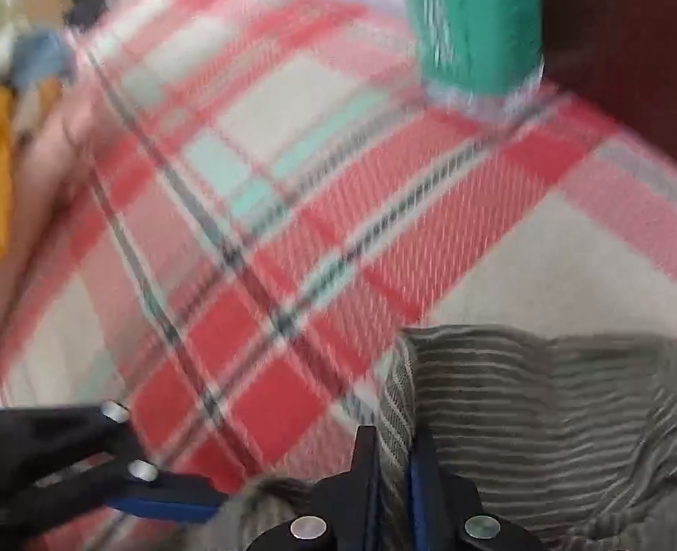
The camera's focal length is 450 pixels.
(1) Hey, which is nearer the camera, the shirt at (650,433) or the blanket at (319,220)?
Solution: shirt
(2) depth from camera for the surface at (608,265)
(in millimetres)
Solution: 159
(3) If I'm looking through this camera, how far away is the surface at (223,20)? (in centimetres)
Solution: 36.6
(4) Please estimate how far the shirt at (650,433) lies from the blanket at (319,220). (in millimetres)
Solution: 169
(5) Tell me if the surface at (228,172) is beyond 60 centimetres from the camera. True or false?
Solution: False
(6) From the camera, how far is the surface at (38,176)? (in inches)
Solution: 9.9
